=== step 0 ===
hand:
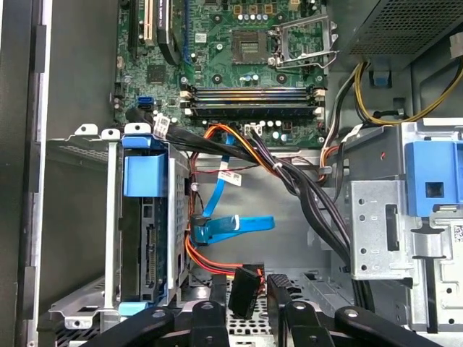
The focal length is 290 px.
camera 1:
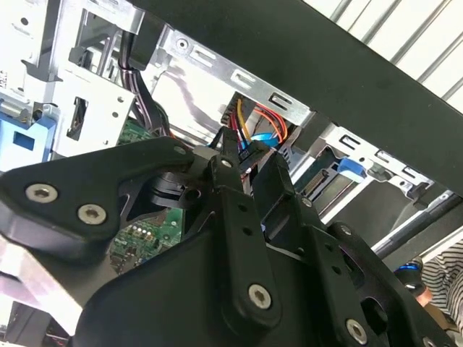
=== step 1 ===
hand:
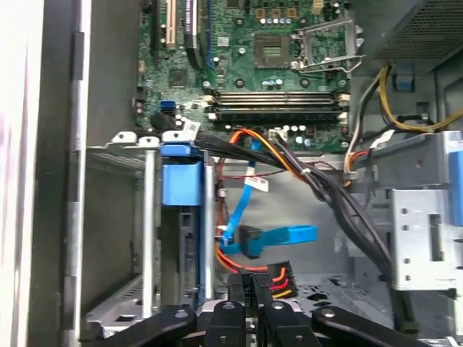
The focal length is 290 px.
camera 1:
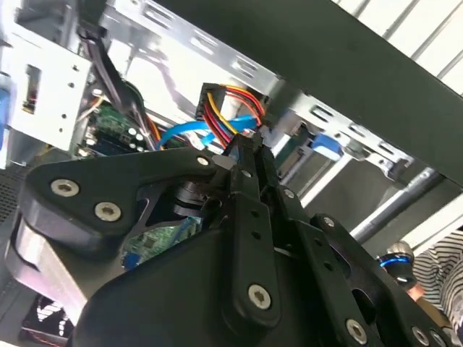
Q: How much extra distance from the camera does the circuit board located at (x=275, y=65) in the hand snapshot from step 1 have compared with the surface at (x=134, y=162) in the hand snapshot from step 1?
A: The gap is 6.7 centimetres.
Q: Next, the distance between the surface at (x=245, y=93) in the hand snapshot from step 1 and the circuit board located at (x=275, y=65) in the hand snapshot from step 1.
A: I get 4.8 centimetres.
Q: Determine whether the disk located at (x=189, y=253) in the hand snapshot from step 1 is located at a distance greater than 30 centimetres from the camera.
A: no
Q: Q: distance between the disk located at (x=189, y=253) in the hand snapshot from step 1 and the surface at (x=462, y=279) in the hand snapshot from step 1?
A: Approximately 16.8 centimetres.
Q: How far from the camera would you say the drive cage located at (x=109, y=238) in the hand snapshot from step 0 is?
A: Depth: 18.5 centimetres.
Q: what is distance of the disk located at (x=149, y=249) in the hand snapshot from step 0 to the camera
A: About 18.8 centimetres.
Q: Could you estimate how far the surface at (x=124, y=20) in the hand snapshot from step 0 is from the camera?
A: 34.2 centimetres from the camera.
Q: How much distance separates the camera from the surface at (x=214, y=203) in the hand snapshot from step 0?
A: Depth: 27.0 centimetres.
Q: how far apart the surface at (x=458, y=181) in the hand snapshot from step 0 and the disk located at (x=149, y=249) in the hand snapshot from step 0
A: Estimated: 19.4 centimetres.
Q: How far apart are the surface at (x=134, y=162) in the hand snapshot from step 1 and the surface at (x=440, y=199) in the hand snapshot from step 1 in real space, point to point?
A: Roughly 23.6 centimetres.
